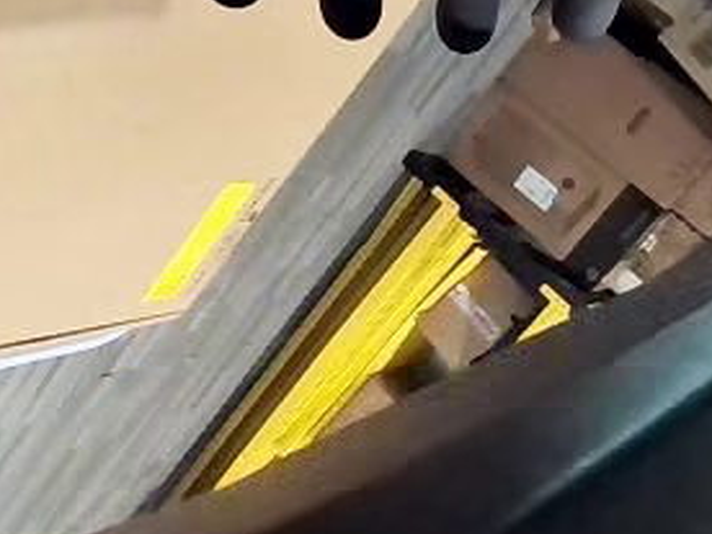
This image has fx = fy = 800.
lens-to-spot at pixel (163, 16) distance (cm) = 36.2
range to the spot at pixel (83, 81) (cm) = 35.9
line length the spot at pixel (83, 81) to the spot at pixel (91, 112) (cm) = 2.0
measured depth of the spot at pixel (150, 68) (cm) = 38.0
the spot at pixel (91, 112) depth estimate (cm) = 37.5
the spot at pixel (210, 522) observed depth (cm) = 12.3
